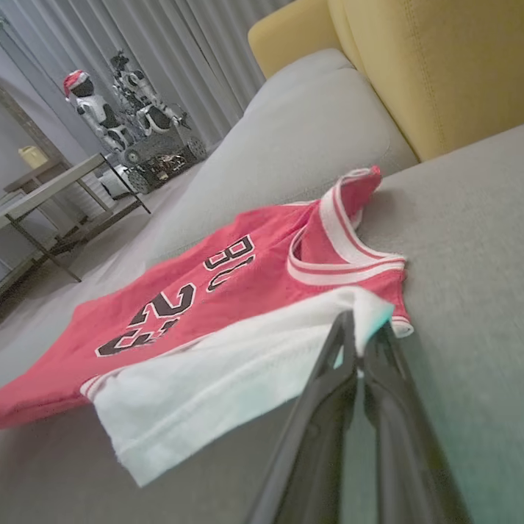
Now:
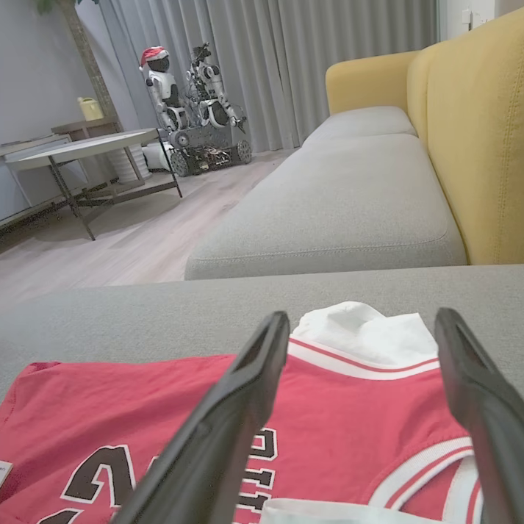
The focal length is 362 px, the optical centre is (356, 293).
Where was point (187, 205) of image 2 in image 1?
[157, 218]
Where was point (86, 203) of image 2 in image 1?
[61, 249]
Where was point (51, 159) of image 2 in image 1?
[8, 216]
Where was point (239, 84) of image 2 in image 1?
[168, 81]
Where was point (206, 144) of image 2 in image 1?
[158, 153]
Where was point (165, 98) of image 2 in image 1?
[102, 121]
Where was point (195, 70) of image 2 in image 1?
[119, 82]
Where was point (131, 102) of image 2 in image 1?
[71, 137]
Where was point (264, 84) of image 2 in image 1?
[192, 72]
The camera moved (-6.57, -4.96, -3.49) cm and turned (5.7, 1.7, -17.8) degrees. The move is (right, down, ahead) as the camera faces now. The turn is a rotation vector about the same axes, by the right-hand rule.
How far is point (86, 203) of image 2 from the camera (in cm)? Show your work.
Match in image 1: (61, 249)
Lens distortion: too large to triangulate
Estimated depth ≈ 244.6 cm
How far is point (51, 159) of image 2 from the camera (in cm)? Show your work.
Match in image 1: (8, 216)
Lens distortion: too large to triangulate
Estimated depth ≈ 176.1 cm
